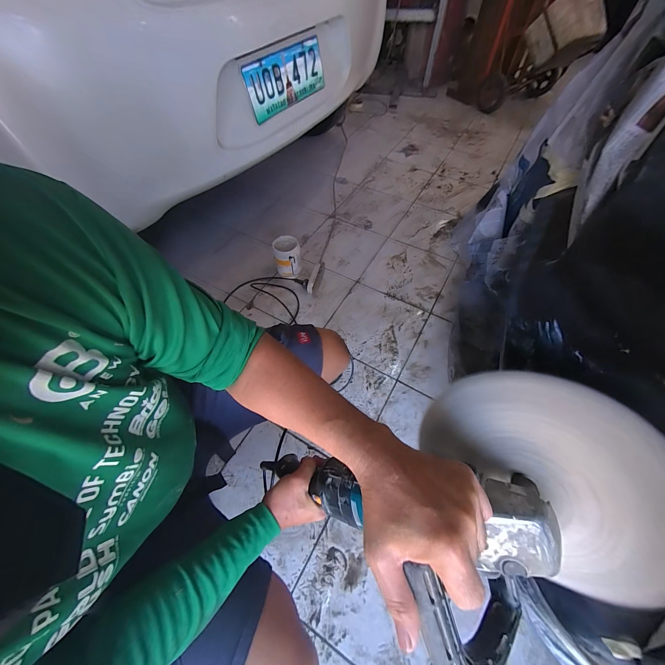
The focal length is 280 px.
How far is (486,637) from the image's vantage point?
0.921 feet

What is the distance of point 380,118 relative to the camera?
1.774 metres

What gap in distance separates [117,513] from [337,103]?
1356mm

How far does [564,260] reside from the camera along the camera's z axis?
36.2 cm

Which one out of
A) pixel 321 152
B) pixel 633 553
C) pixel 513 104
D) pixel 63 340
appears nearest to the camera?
pixel 63 340

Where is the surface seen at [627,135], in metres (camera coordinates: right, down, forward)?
(0.287, -0.192, 0.271)

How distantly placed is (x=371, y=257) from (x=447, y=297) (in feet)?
1.099

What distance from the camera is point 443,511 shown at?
216mm

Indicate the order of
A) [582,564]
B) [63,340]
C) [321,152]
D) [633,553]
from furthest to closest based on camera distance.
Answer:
[321,152], [582,564], [633,553], [63,340]

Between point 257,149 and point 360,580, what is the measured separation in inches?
46.65

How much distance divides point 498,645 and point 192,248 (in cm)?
131.0

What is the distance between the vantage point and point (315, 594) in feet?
1.988

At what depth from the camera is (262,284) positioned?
1.058 metres

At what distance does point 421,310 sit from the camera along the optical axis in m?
1.005

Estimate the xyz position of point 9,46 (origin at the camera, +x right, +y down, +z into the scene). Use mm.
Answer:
(-566, -500, 489)

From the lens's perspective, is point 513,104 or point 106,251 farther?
point 513,104

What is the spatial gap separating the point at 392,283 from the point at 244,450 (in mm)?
762

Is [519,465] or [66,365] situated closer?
[66,365]

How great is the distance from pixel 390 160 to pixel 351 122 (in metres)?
0.459

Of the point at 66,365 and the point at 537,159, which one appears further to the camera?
the point at 537,159

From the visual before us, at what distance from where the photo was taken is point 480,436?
331 mm

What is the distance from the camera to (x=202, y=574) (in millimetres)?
343

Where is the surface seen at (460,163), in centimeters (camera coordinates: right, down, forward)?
(68.1, -90.3, 148.9)
